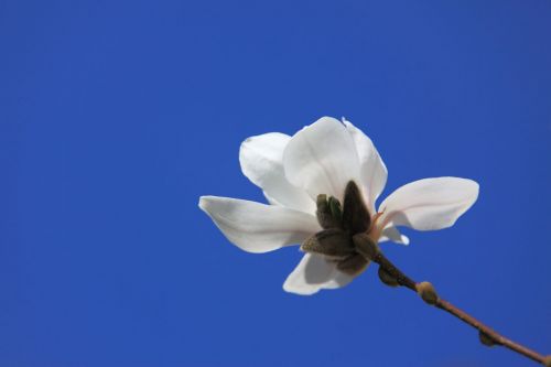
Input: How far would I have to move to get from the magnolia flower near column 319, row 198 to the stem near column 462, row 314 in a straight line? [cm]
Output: Approximately 8 cm
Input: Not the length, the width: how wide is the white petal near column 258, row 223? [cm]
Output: Approximately 2 cm
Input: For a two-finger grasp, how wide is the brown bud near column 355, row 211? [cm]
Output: Approximately 1 cm
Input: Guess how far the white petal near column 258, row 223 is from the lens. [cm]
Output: Approximately 35 cm
